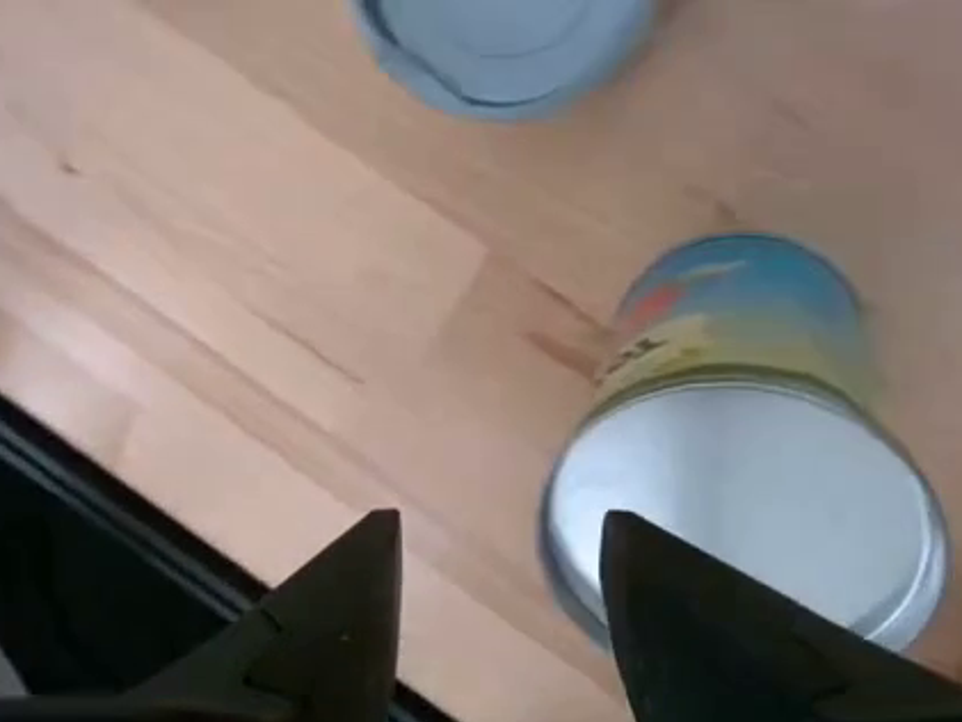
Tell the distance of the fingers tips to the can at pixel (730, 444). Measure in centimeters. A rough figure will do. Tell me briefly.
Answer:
Looks like 4 cm.
